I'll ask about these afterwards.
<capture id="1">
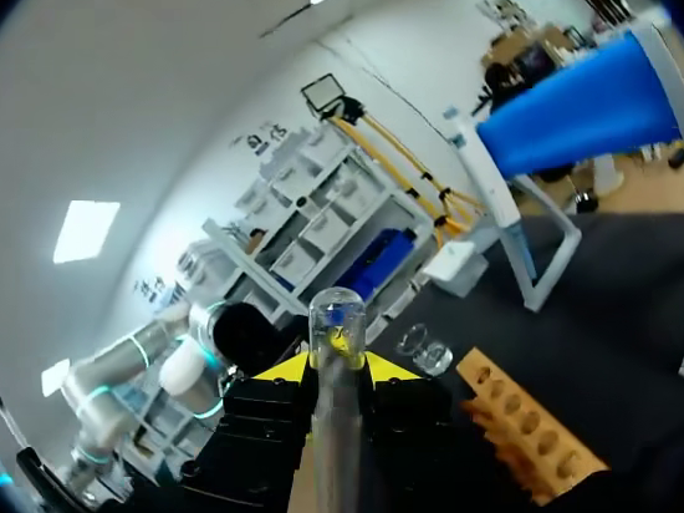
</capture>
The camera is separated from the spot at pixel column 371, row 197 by 6.0 feet.
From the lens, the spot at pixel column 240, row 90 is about 6.6 feet away.
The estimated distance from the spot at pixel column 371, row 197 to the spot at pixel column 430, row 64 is 6.2 feet.
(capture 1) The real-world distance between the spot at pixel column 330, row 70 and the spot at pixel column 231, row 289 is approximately 7.5 feet.
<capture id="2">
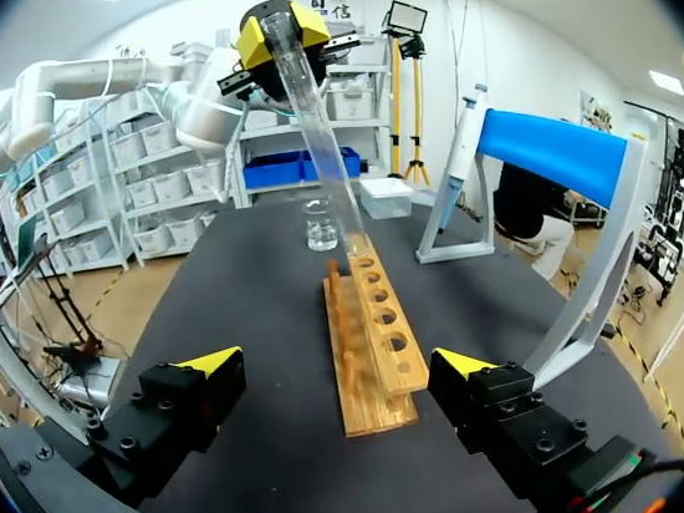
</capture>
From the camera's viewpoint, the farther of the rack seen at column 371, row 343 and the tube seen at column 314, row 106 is the rack.
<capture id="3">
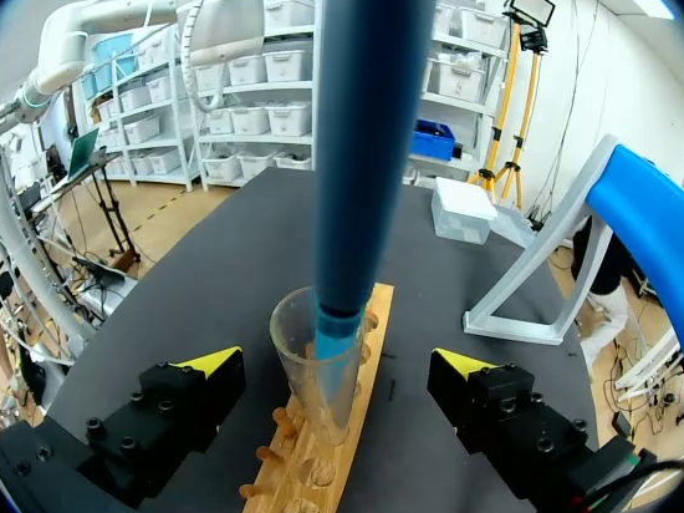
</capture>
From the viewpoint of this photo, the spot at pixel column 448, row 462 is 0.6 feet away.
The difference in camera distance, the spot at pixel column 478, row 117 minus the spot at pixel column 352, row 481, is 5.0 feet.
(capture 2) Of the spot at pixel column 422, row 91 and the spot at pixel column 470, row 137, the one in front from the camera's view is the spot at pixel column 470, row 137.
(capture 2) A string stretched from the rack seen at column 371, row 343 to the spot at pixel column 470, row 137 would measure 0.9 feet.
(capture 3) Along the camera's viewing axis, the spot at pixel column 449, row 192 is 1.5 feet out.
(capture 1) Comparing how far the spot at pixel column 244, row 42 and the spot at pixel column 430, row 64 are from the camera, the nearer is the spot at pixel column 244, row 42.
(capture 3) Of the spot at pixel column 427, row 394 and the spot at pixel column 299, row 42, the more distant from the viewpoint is the spot at pixel column 299, row 42.
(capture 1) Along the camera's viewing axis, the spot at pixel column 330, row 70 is 7.1 feet out.
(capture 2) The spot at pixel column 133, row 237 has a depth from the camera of 6.0 feet.
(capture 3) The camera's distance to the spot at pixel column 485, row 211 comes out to 1.3 feet.
